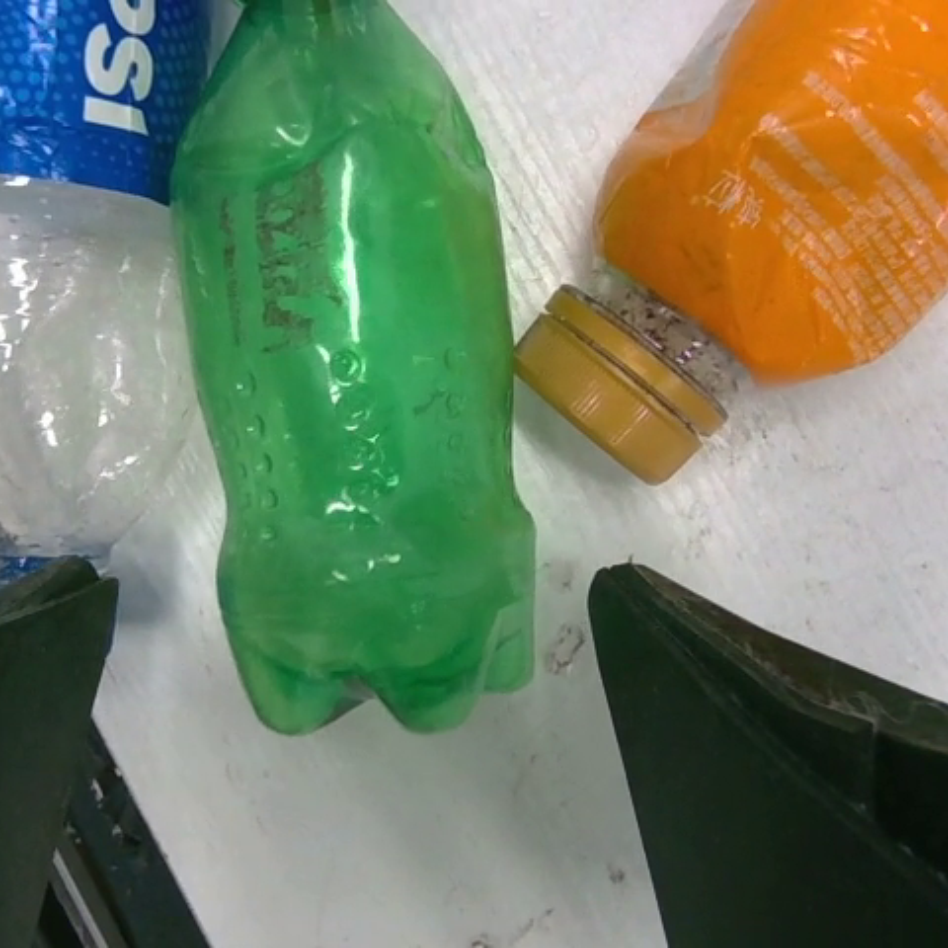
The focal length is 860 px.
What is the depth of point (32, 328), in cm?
15.9
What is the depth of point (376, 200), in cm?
14.1
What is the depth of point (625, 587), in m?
0.13
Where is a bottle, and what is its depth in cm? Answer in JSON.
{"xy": [332, 182], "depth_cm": 14.0}
